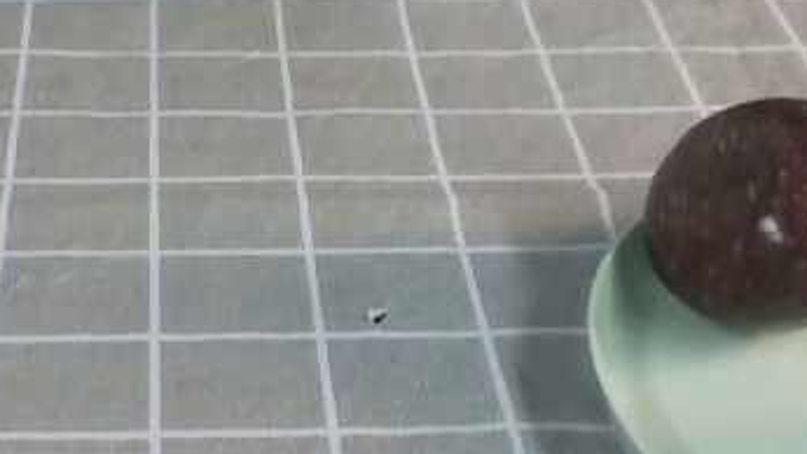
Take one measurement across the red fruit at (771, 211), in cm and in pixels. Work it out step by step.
Actual span ≈ 6.4 cm
Edges: (771, 99), (771, 328)
Span in pixels = 328 - 99 = 229 px
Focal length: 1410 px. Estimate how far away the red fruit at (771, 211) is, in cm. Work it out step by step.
Distance from the camera = focal length * actual span / span in pixels = 1410 * 6.4 / 229 = 39.4 cm
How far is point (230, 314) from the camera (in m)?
0.431
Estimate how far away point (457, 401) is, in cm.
40.3
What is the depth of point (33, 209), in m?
0.470
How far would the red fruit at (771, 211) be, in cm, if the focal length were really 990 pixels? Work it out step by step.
Distance from the camera = focal length * actual span / span in pixels = 990 * 6.4 / 229 = 27.7 cm
